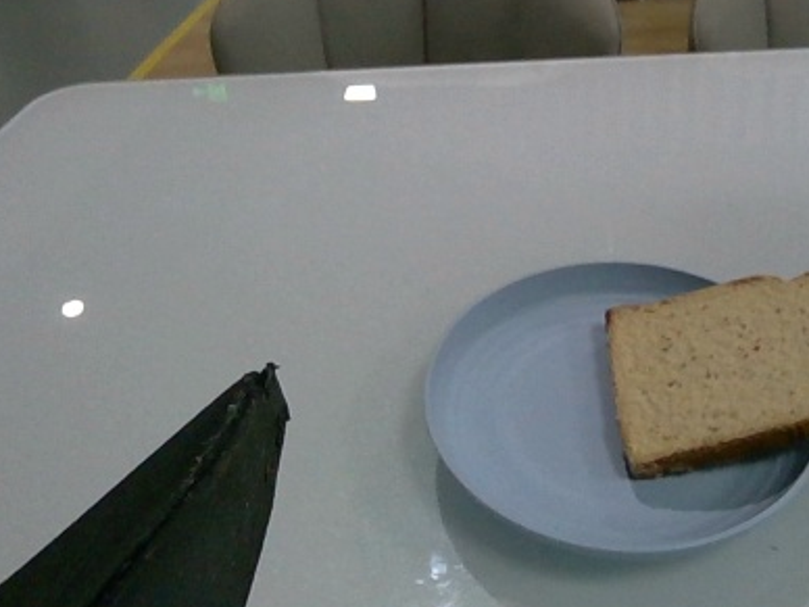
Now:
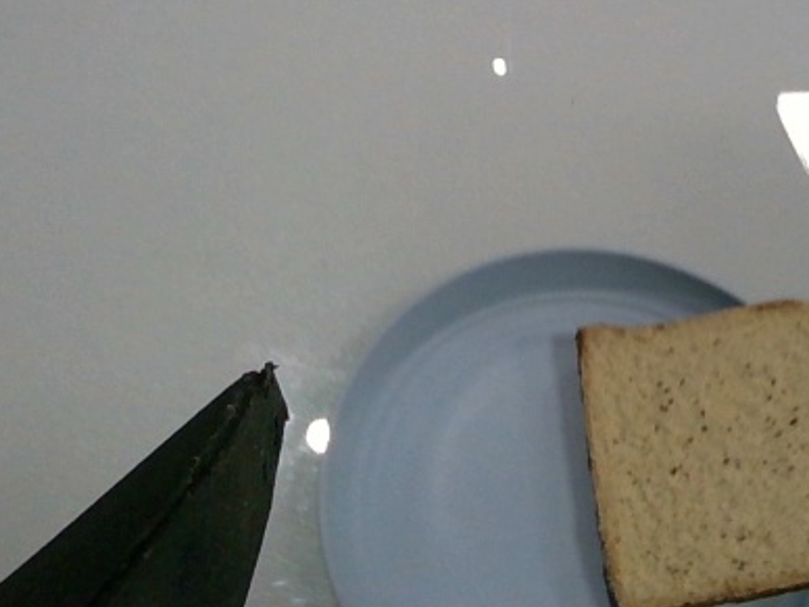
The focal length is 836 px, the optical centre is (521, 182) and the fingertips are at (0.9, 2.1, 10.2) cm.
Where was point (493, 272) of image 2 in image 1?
[543, 279]
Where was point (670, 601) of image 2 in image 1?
[664, 454]
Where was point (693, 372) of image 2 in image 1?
[687, 326]
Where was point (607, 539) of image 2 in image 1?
[622, 424]
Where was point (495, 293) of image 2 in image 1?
[547, 294]
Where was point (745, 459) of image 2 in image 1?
[721, 373]
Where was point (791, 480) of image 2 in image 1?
[752, 381]
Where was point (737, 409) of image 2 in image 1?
[717, 345]
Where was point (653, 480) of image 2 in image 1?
[656, 390]
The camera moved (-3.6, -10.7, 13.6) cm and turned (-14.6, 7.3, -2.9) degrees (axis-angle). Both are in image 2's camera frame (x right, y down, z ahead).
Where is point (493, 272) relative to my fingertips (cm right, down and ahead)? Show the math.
Match in image 1: (543, 279)
Lens distortion: small
With the camera's turn undone = (543, 279) rotated by (14.6, -7.3, 2.9) degrees = (436, 63)
Disparity in y = 63 - 272 = -209 px
Pixels from centre = 63 - 182 = -119 px
Depth = (focal length * move down - pixels from centre * move ahead) / disparity = (836 * (-10.7) - (-119) * 13.6) / (-209) = (-8945.2 - (-1618.4)) / (-209) = -7326.8 / (-209) = 35.1 cm
Right of the camera = (x - centre x) * depth / focal length = (493 - 521) * 35.1 / 836 = -1.2 cm
Down from the camera = (y - centre y) * depth / focal length = (272 - 182) * 35.1 / 836 = 3.8 cm
Offset = (right, down, depth) - fingertips = (-1.2, 3.8, 35.1) - (0.9, 2.1, 10.2) = (-2.1, 1.7, 24.9) cm
Would closing now pinch that exact spot? no
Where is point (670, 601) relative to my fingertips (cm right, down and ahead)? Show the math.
Match in image 1: (664, 454)
Lens distortion: small
With the camera's turn undone = (664, 454) rotated by (14.6, -7.3, 2.9) degrees = (544, 234)
Disparity in y = 234 - 601 = -367 px
Pixels from centre = 234 - 182 = 52 px
Depth = (focal length * move down - pixels from centre * move ahead) / disparity = (836 * (-10.7) - 52 * 13.6) / (-367) = (-8945.2 - 707.2) / (-367) = -9652.4 / (-367) = 26.3 cm
Right of the camera = (x - centre x) * depth / focal length = (670 - 521) * 26.3 / 836 = 4.7 cm
Down from the camera = (y - centre y) * depth / focal length = (601 - 182) * 26.3 / 836 = 13.2 cm
Offset = (right, down, depth) - fingertips = (4.7, 13.2, 26.3) - (0.9, 2.1, 10.2) = (3.8, 11.1, 16.1) cm
Would closing now pinch that exact spot? no
